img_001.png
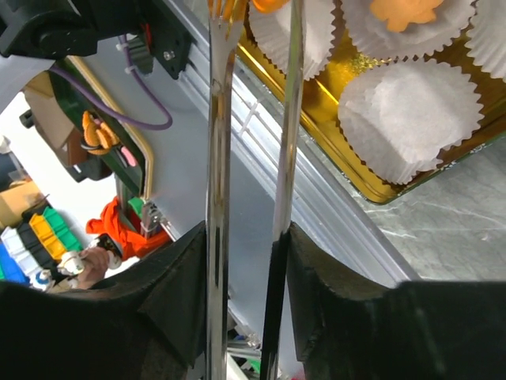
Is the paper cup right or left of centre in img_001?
right

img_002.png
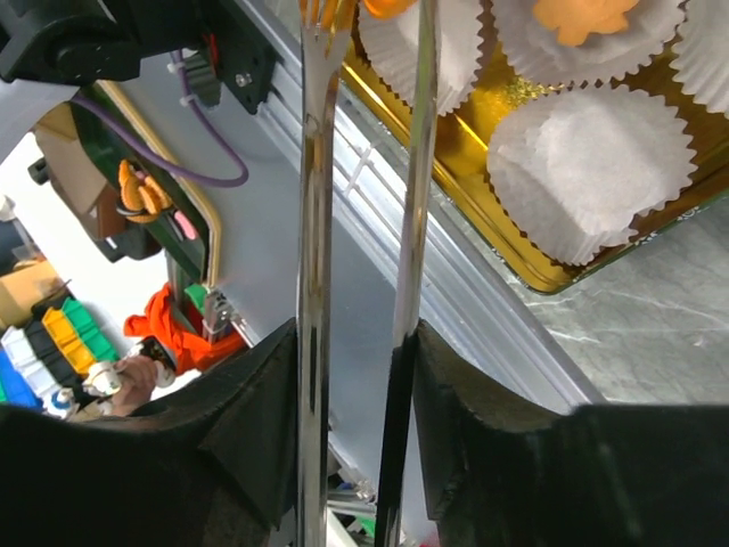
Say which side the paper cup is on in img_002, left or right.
right

